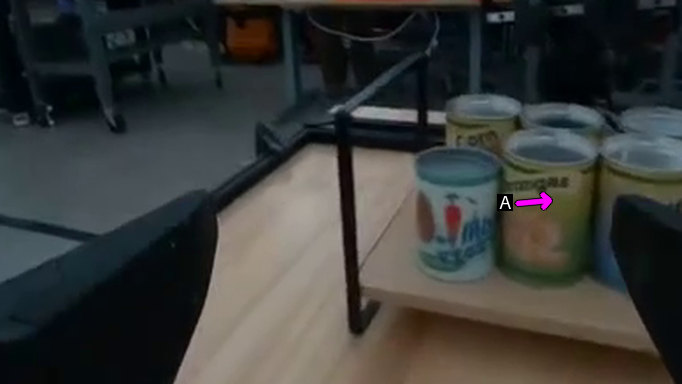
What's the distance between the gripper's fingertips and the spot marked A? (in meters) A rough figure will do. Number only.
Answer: 0.30
